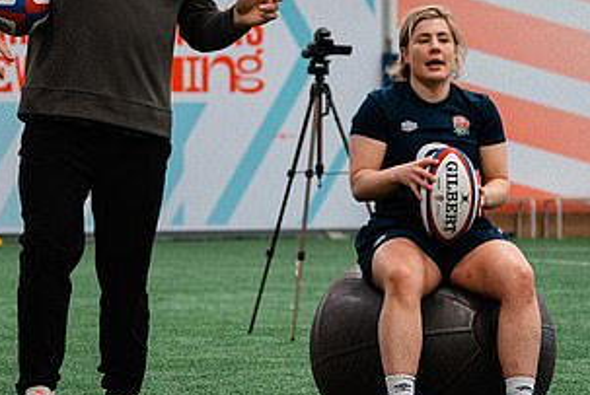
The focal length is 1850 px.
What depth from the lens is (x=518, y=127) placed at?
20.3 metres

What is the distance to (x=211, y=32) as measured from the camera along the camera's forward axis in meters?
5.37

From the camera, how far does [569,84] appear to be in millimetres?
20323

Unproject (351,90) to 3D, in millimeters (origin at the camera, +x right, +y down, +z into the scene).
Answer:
(609, -1154, 19952)

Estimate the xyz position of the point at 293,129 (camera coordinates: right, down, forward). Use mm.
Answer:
(-21, -728, 19800)

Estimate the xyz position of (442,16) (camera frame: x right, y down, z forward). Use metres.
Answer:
(0.46, -0.56, 5.71)

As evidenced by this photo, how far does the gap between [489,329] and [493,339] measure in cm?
3

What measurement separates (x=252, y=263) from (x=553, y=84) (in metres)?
6.14

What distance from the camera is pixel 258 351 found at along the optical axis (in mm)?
8203

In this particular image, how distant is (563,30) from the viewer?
20.3 meters

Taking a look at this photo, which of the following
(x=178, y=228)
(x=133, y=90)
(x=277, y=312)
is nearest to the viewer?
(x=133, y=90)

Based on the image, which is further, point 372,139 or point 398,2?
point 398,2

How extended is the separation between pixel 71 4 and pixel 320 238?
1509 cm

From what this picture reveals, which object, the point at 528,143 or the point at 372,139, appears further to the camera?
the point at 528,143

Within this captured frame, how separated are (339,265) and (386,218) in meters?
9.39

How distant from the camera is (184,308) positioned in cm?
1068

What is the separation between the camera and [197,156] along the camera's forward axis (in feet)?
64.9

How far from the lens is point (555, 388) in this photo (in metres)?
6.73

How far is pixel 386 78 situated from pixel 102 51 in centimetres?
1457

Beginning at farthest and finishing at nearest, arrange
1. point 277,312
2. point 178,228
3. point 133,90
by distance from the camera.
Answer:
point 178,228
point 277,312
point 133,90

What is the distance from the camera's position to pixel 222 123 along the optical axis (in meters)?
19.8

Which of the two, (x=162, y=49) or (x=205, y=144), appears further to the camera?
(x=205, y=144)

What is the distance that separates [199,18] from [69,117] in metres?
0.56
